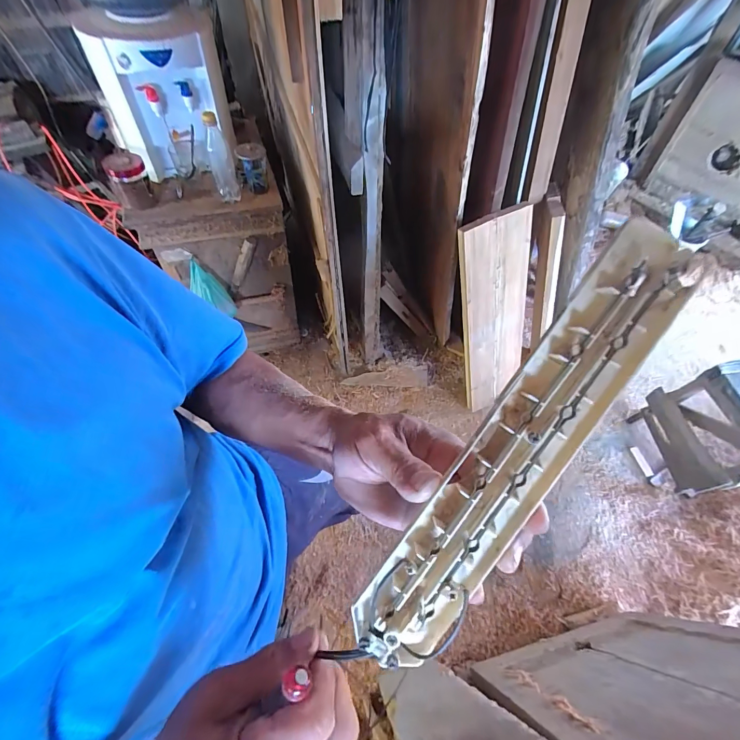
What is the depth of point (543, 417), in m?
0.181
